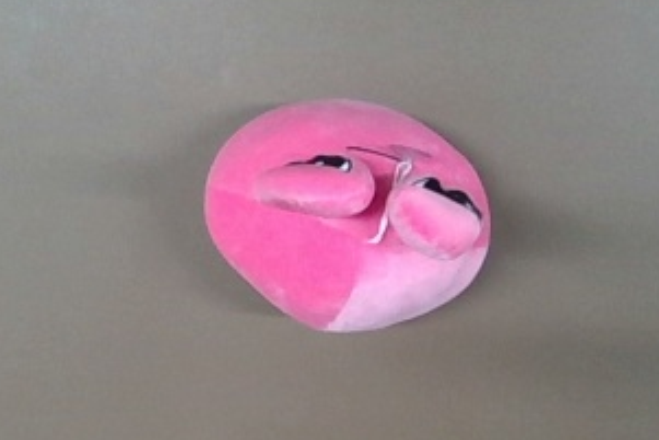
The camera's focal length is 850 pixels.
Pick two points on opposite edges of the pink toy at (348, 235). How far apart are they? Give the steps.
Actual size ≈ 14.5 cm
Edge pixels: (348, 101), (348, 329)
Size in pixels = 329 - 101 = 228 px
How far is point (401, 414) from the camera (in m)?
0.660
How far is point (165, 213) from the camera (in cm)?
63.7
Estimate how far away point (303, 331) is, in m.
0.650
